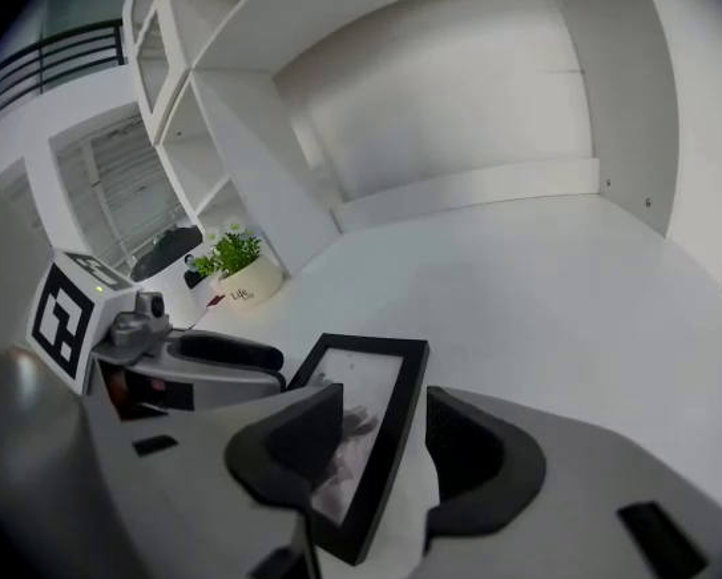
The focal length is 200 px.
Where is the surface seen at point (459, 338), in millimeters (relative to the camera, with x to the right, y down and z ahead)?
(80, 41, 148)

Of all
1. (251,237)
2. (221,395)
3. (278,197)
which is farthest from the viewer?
(278,197)

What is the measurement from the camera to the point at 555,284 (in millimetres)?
141

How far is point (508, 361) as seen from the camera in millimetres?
113

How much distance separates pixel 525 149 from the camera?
300mm

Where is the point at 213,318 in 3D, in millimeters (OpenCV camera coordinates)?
(-375, 72, 452)

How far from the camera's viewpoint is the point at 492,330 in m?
0.139

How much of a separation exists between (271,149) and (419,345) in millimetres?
518

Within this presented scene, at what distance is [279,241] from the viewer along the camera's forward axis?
1.397 ft

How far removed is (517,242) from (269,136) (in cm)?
55.3

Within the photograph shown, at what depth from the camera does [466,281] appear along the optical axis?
7.90 inches

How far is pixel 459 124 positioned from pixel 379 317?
468mm

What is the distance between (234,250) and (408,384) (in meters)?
0.372

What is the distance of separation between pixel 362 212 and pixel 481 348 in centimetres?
48.8

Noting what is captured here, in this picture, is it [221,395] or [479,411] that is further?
[221,395]

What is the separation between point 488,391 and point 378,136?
1.893 feet

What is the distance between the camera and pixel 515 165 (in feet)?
1.011

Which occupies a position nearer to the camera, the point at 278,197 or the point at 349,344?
the point at 349,344

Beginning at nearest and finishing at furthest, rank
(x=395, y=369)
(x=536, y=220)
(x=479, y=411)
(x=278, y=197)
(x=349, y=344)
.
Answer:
(x=479, y=411)
(x=395, y=369)
(x=349, y=344)
(x=536, y=220)
(x=278, y=197)

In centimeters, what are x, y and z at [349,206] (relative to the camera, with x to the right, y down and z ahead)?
(-3.7, -23.3, 54.4)

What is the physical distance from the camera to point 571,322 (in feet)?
0.349

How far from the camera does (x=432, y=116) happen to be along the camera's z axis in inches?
14.11

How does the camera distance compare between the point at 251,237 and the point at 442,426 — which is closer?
the point at 442,426
